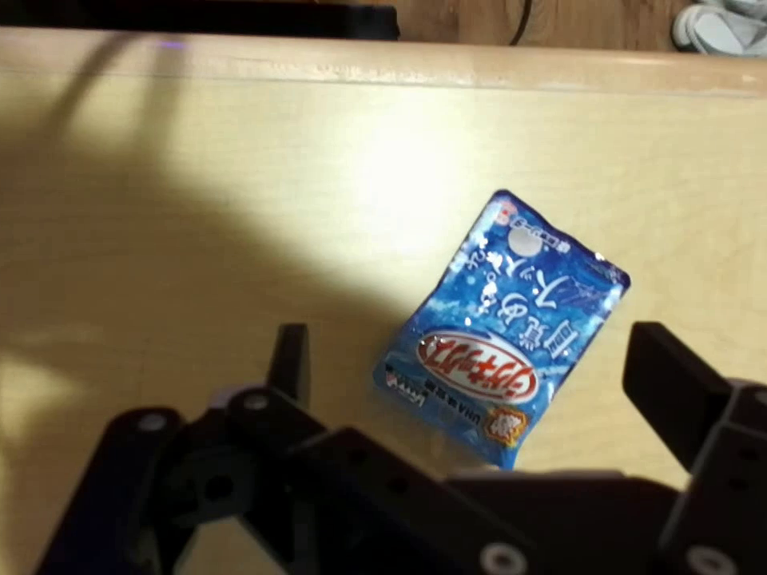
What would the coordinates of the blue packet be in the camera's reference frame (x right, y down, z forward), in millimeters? (73, 25, 305)
